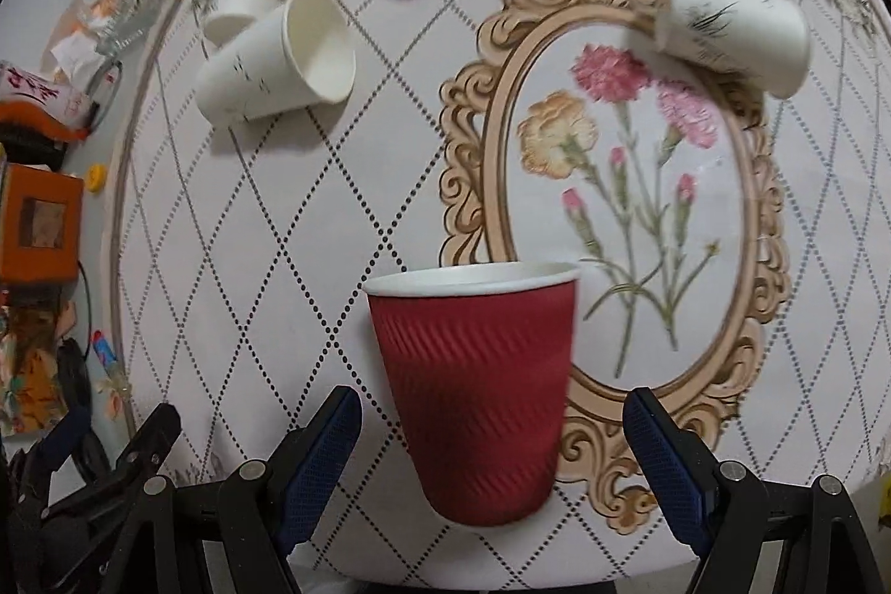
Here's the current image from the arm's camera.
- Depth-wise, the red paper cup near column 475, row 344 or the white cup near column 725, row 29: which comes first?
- The red paper cup
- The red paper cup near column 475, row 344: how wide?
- 2.5 inches
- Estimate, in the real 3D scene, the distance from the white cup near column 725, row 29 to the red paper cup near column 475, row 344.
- 8.0 inches
